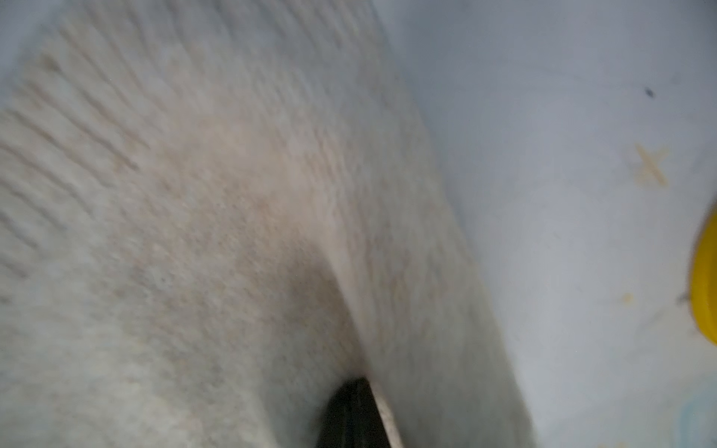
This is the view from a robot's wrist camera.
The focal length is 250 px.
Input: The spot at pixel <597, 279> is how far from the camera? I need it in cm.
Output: Depth: 10.8 cm.
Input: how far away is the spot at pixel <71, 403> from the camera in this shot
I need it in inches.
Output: It's roughly 3.1 in from the lens.
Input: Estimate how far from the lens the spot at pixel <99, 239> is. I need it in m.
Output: 0.072 m, roughly.
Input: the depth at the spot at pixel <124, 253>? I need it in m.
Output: 0.073 m, roughly.
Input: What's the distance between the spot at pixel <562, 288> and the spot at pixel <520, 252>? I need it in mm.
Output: About 26 mm apart.
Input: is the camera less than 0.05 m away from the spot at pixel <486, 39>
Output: nope
